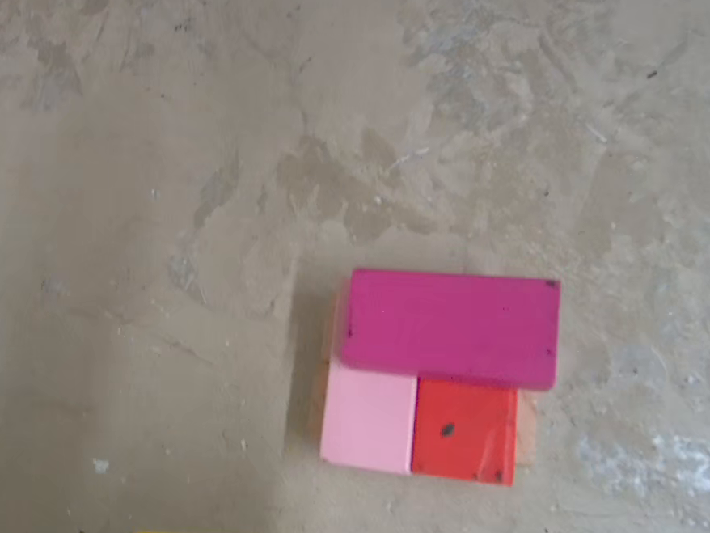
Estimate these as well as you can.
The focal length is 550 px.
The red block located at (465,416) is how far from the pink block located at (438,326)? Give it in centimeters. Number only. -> 2.9
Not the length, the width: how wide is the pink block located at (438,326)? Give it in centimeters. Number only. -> 2.9
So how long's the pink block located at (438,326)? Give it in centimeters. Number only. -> 5.9
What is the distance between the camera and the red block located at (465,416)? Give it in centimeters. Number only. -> 16.7
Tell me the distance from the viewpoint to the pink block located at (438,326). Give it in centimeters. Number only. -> 16.1
